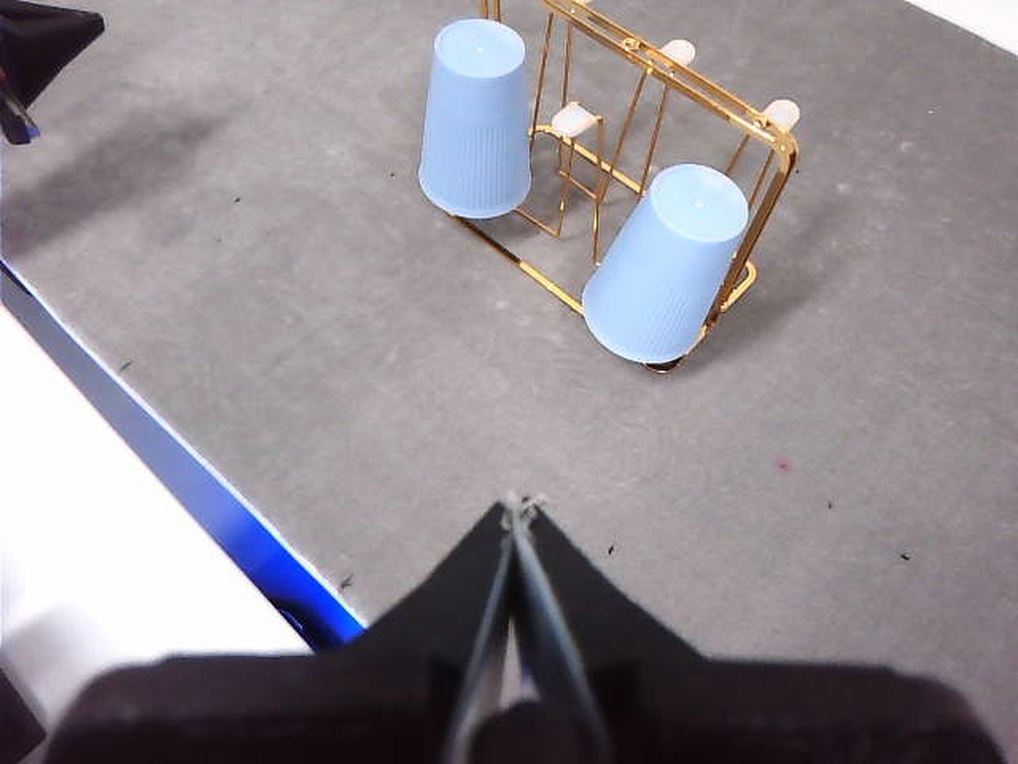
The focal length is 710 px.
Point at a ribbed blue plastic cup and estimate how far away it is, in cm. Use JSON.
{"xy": [474, 155], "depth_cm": 46.0}
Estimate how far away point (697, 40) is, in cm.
67.7
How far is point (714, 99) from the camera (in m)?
0.406
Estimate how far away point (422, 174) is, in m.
0.500
